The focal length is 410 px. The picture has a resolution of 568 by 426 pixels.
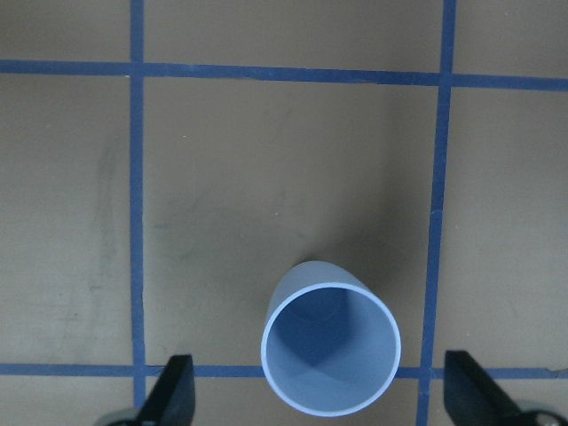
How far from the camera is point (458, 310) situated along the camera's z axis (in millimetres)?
338

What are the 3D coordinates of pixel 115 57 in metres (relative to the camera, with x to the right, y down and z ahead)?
(-0.130, -0.114, 0.306)

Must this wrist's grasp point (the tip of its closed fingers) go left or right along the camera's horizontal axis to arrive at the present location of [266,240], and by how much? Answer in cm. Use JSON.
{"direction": "left", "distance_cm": 2.9}

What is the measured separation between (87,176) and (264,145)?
0.138 metres

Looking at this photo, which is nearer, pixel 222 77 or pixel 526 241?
pixel 222 77

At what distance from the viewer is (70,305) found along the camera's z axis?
1.070 ft

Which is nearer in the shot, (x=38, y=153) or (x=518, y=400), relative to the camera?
(x=38, y=153)

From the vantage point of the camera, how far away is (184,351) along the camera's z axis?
334 millimetres

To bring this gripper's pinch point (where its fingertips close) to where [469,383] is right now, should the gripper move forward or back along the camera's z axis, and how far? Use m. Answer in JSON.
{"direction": "back", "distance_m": 0.035}

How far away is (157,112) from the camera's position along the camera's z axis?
0.312m

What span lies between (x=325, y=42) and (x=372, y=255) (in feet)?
0.556

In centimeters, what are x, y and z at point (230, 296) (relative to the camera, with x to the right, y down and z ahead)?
(-4.8, 7.0, 33.0)

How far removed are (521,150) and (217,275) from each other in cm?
26.1

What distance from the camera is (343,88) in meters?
0.315

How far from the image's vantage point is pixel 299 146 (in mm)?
319

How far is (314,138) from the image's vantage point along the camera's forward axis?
0.318 meters

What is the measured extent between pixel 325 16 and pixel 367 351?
0.799 ft

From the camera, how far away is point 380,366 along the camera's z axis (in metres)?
0.247

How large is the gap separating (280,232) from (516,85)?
0.712 feet

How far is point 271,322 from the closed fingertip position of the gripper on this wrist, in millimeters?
72

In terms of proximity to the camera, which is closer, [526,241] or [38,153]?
[38,153]

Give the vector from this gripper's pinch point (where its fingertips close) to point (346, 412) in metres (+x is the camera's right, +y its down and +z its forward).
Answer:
(0.022, 0.055, 0.074)

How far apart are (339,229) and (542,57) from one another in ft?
0.678

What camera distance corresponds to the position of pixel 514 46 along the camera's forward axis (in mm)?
315

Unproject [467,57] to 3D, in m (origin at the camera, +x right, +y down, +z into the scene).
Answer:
(0.137, -0.118, 0.315)
